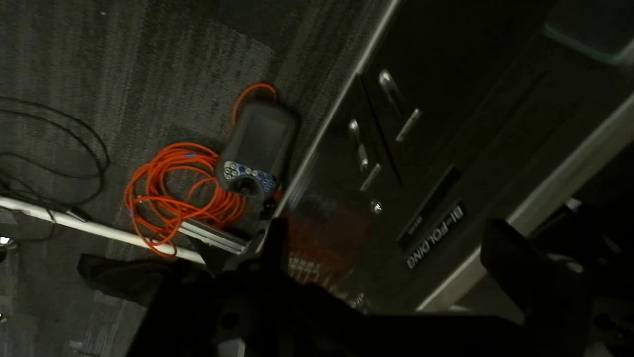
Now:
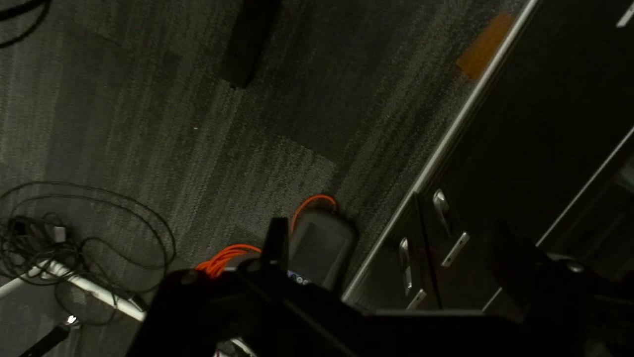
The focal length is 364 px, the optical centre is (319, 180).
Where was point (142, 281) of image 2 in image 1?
[78, 193]
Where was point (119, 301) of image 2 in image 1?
[56, 215]
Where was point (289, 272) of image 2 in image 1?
[237, 165]
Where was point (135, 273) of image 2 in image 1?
[67, 184]
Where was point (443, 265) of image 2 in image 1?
[396, 140]
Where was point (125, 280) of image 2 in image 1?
[57, 193]
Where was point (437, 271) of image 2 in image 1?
[391, 147]
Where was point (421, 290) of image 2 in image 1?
[377, 165]
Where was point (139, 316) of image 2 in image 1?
[84, 226]
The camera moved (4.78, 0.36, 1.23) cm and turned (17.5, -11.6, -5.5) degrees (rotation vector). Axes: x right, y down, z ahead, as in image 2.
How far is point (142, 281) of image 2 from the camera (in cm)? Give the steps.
Match in image 1: (78, 193)
Lens distortion: small
Corrected for the turn = (78, 193) rotated by (-17.5, 11.6, 5.5) degrees = (159, 283)
Shift in x = 159 - 142 = 17 px
Pixels from centre = 159 - 319 = -160 px
Depth = (focal length · move right - pixels from centre · move ahead) / shift = (364 · 4.78 - (-160) · 1.23) / 17 = (1739.92 - (-196.8)) / 17 = 1936.72 / 17 = 113.9 cm
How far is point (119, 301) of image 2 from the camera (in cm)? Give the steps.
Match in image 1: (56, 215)
Lens distortion: small
Corrected for the turn = (56, 215) rotated by (-17.5, 11.6, 5.5) degrees = (136, 301)
Shift in x = 136 - 119 = 17 px
Pixels from centre = 136 - 319 = -183 px
Depth = (focal length · move right - pixels from centre · move ahead) / shift = (364 · 4.78 - (-183) · 1.23) / 17 = (1739.92 - (-225.09)) / 17 = 1965.01 / 17 = 115.6 cm
